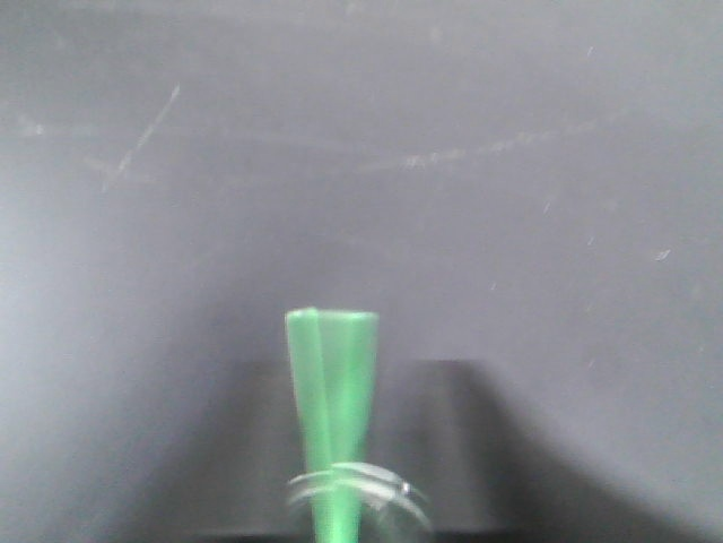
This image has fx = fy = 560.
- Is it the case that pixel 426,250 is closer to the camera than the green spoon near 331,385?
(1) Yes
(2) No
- (2)
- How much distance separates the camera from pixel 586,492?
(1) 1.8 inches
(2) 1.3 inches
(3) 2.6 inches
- (3)
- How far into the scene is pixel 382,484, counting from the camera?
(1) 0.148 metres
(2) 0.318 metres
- (1)
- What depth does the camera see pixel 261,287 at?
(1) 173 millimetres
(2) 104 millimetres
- (1)
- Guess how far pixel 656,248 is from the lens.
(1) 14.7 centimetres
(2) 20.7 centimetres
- (2)
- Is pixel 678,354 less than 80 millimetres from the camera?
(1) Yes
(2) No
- (2)
